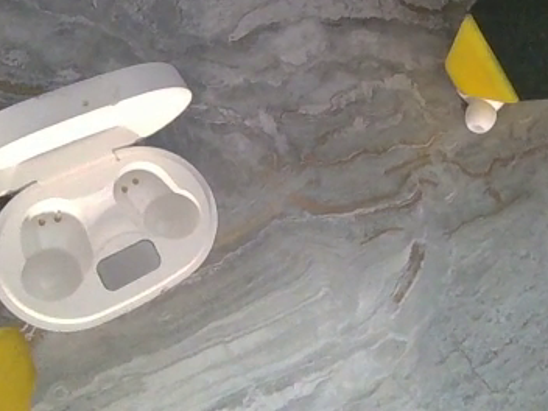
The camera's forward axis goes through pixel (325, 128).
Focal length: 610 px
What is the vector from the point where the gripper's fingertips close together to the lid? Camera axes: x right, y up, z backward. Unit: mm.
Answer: (-59, 35, -40)
